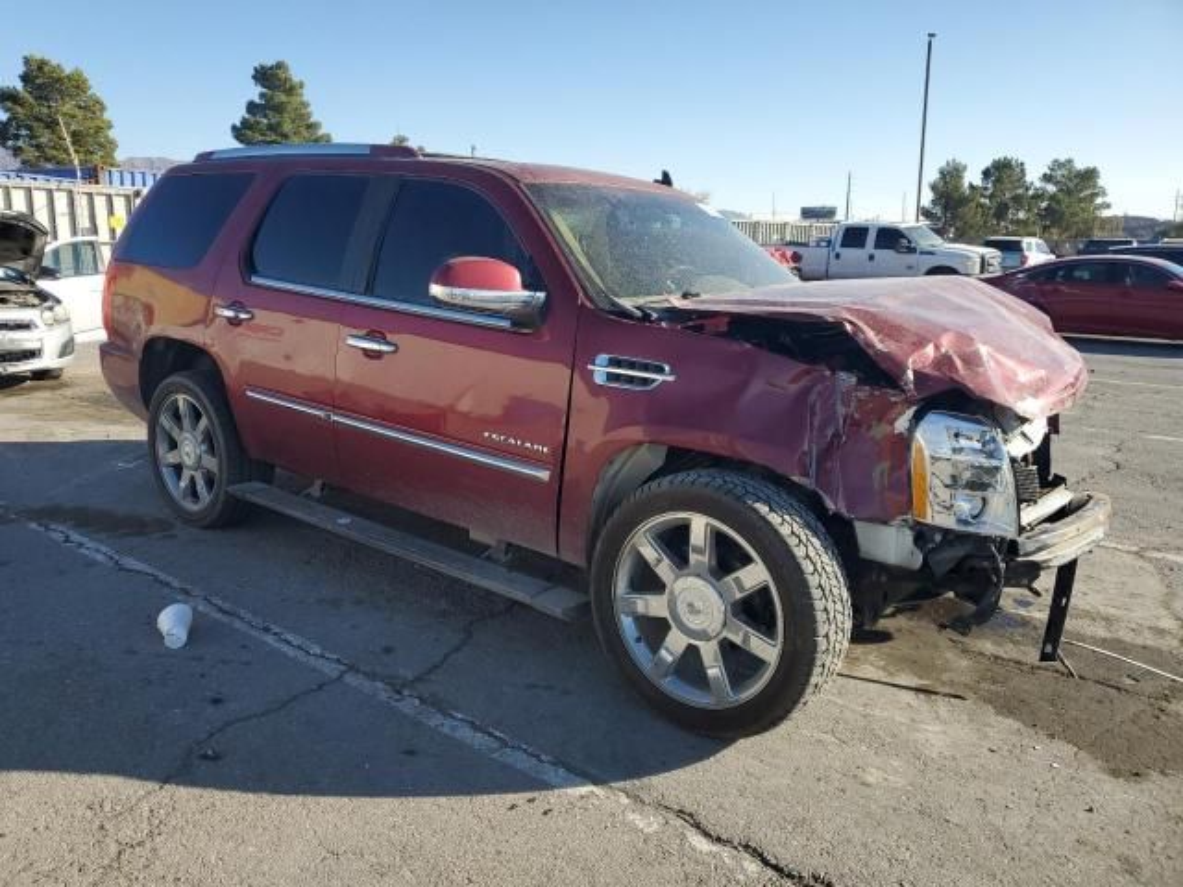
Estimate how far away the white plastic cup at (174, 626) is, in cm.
380.7
